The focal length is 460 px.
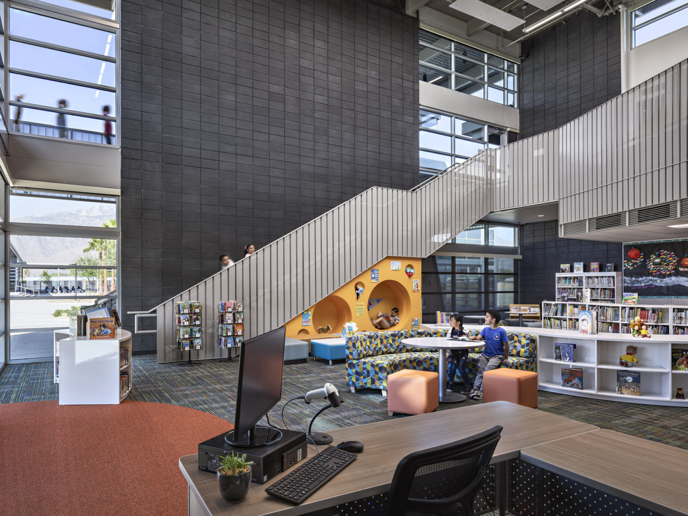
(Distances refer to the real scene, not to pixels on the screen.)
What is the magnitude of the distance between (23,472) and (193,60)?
9487 mm

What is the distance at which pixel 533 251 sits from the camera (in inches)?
607

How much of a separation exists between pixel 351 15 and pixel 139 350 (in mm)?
10465

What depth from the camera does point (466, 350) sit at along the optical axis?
7.32m

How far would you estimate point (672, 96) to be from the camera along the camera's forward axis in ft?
25.9

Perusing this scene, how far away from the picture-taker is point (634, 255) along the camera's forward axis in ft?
39.2

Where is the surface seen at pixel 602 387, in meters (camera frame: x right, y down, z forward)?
(3.78, 1.90, 6.73)

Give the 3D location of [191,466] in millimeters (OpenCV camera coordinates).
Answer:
(-703, 964, 2125)

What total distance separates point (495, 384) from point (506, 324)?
457 centimetres

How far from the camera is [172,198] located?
10.5 meters

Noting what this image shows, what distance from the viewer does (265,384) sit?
85.7 inches

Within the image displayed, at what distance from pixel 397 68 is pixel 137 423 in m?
12.1

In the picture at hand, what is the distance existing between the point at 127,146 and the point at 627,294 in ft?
40.0

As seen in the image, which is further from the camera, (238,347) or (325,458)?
(238,347)

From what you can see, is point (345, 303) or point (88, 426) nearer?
point (88, 426)

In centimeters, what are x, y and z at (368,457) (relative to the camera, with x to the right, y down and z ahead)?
(12, 96, 222)

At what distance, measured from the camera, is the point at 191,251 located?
10.6m

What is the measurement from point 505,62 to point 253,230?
1099 centimetres

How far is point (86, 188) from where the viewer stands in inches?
385

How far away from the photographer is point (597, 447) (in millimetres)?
2408

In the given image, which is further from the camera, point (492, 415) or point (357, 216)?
point (357, 216)

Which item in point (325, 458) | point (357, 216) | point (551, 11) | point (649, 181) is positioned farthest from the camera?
point (551, 11)

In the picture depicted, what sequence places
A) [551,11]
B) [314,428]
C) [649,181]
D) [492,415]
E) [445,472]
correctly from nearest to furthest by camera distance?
1. [445,472]
2. [492,415]
3. [314,428]
4. [649,181]
5. [551,11]
